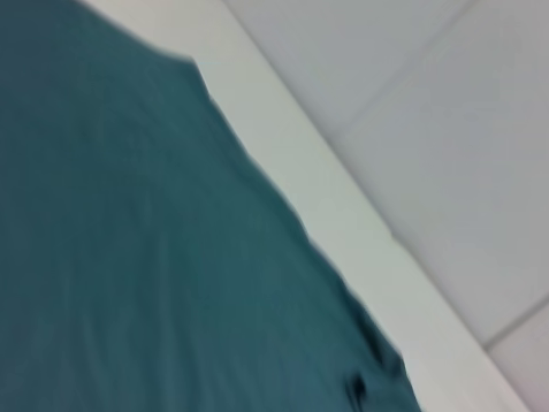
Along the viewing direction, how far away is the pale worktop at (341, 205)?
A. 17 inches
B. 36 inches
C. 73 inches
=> B
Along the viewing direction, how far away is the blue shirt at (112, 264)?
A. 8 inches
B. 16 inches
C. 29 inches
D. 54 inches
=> B
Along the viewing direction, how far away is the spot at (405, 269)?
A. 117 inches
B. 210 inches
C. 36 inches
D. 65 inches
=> C
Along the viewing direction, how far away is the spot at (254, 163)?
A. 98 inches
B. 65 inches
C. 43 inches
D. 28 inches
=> D
